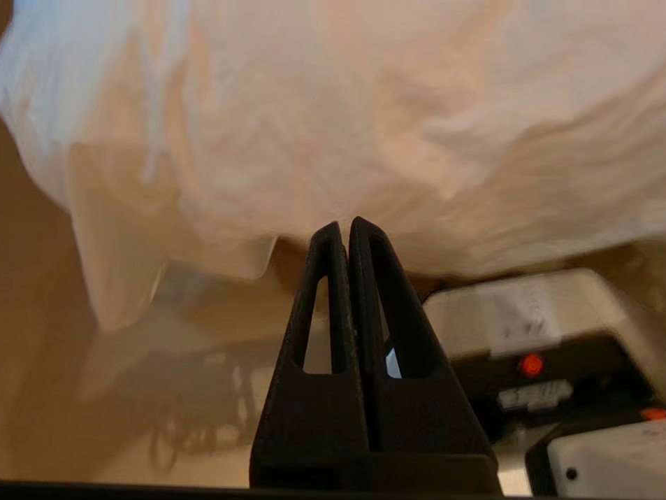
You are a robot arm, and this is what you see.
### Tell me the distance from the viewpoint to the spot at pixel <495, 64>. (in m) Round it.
~0.38 m

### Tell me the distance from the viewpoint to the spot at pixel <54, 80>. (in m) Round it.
~0.35 m

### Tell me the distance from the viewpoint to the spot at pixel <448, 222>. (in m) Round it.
~0.46 m

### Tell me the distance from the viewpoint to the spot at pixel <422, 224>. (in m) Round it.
~0.46 m

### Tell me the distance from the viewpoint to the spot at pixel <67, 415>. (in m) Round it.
~0.86 m

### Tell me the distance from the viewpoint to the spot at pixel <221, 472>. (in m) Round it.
~0.86 m

